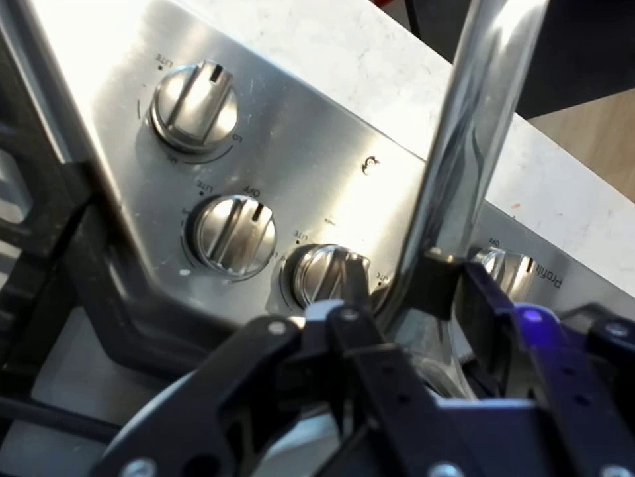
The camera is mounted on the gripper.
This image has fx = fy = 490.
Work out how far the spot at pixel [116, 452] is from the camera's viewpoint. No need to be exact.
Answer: About 8cm
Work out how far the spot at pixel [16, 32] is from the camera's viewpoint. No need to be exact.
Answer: About 21cm
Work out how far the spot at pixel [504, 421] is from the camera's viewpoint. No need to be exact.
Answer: About 9cm
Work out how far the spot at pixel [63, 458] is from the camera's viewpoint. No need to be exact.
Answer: About 28cm
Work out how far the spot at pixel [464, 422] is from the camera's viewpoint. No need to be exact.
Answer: About 9cm
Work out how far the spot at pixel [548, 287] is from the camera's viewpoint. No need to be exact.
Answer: About 37cm
